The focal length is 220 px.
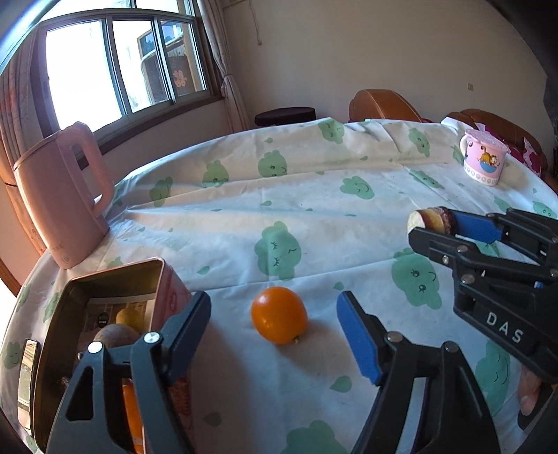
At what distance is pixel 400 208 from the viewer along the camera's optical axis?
8.48 inches

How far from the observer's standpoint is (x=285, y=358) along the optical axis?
124mm

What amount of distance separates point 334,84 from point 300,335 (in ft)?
8.05

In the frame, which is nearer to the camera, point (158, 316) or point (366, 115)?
point (158, 316)

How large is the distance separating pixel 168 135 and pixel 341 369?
5.390 ft

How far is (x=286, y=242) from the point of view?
8.07 inches

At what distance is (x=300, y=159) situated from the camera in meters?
0.31

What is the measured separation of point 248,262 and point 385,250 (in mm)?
128

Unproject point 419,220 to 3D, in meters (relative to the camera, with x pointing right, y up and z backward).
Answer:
(0.102, 0.013, -0.123)

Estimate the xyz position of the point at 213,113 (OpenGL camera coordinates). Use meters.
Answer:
(-0.574, 1.213, -1.755)

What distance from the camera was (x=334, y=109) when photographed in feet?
6.44

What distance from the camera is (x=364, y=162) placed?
303mm

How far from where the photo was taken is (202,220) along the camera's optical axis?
251 mm

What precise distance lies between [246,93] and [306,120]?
0.88 m

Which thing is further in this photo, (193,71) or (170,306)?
(193,71)

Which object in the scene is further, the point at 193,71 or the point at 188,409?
the point at 193,71

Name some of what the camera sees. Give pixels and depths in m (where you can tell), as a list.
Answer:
- small round orange fruit (279, 314): 0.123 m
- tall pink plastic kettle (62, 199)
- pink rectangular metal tin (104, 304): 0.171 m

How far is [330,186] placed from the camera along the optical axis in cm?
27.6
